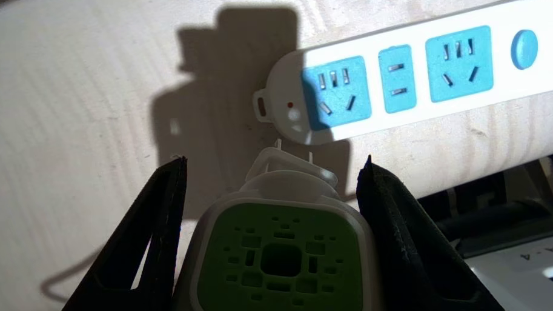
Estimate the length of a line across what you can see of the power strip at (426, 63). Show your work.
Actual size ~ 5.2 cm
Edge pixels: (417, 23), (439, 116)
Size in the image = sqrt((439 - 417)**2 + (116 - 23)**2) = 96 px
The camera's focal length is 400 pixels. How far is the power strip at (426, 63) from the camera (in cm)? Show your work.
Distance = focal length * actual size / size in the image = 400 * 5.2 / 96 = 21.7 cm
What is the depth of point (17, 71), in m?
0.243
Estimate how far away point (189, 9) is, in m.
0.236
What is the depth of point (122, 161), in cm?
25.9
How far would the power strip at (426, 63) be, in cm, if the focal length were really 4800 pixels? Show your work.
Distance = focal length * actual size / size in the image = 4800 * 5.2 / 96 = 260.0 cm
